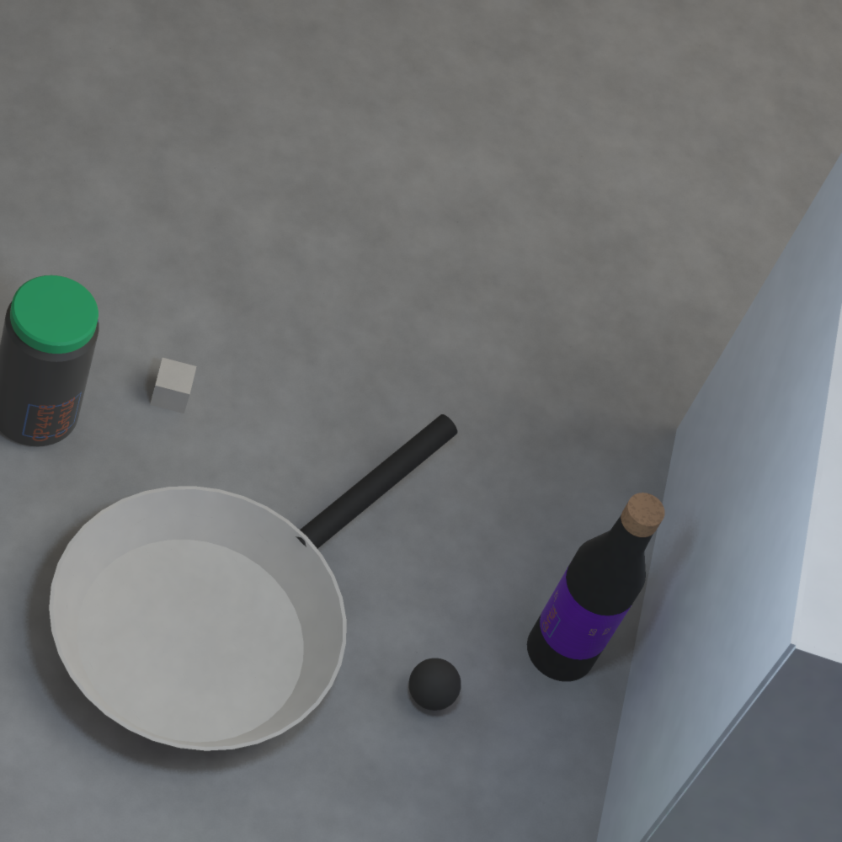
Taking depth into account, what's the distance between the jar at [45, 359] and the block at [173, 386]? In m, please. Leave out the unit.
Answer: 0.17
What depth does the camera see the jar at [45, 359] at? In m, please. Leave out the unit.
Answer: 1.98
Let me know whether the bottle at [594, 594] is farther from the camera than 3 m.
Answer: Nope.
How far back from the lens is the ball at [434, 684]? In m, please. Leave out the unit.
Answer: 2.01
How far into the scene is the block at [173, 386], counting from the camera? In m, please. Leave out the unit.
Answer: 2.12
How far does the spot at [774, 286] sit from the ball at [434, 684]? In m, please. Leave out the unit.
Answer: 0.43
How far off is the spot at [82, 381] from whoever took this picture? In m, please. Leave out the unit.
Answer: 2.04
